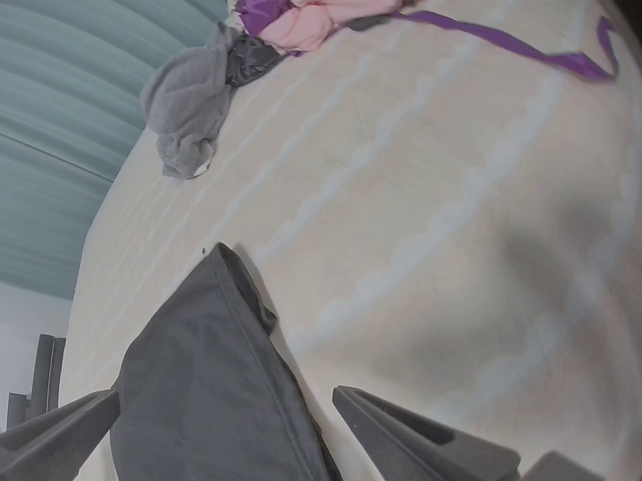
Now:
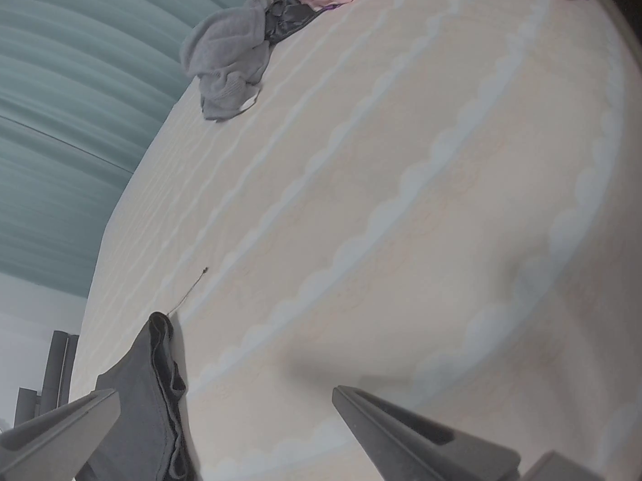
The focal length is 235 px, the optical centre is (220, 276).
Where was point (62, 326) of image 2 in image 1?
[48, 329]
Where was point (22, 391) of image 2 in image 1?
[12, 396]
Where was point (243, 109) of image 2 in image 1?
[196, 174]
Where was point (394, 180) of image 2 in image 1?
[282, 337]
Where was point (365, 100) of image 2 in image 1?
[286, 226]
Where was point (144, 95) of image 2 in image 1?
[124, 104]
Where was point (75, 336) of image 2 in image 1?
[61, 340]
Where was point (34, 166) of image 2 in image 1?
[16, 174]
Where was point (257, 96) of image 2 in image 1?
[210, 162]
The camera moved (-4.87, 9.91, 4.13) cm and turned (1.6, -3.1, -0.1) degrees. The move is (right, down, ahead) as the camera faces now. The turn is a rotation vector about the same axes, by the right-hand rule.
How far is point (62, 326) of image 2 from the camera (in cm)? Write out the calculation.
Match in image 1: (48, 329)
Lens distortion: too large to triangulate
Depth by eye: about 211.6 cm
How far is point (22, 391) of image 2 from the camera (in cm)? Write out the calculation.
Match in image 1: (12, 396)
Lens distortion: too large to triangulate
Depth by eye: about 154.4 cm
